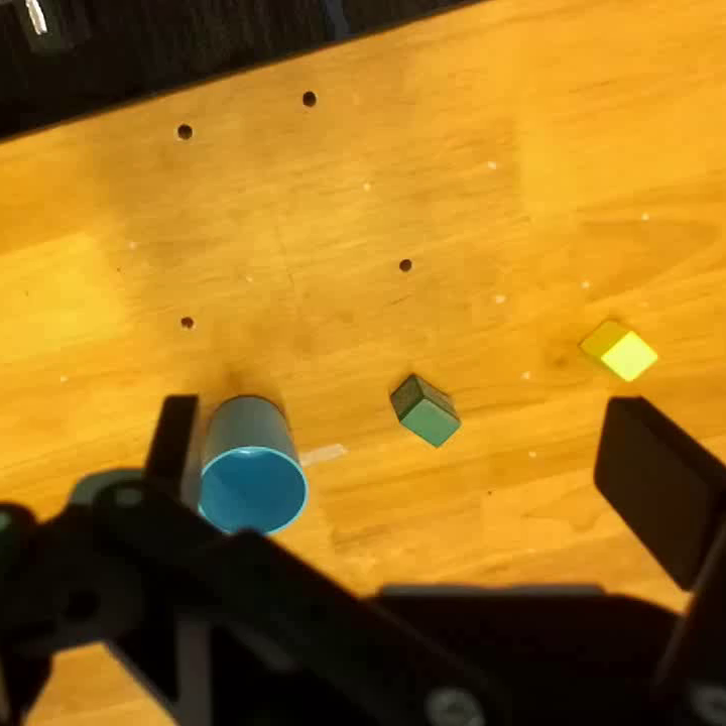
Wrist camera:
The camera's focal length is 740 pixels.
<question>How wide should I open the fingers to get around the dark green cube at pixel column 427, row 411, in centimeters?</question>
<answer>3.9 centimeters.</answer>
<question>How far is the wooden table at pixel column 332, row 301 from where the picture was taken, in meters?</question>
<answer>0.535 meters.</answer>
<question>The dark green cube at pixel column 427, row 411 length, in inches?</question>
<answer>2.2 inches.</answer>
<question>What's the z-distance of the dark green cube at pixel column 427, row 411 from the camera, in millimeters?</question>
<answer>538 millimeters.</answer>
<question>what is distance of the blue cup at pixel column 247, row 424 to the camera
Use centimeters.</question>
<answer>53.2 centimeters.</answer>
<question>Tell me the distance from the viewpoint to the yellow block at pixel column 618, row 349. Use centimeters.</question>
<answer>53.6 centimeters.</answer>
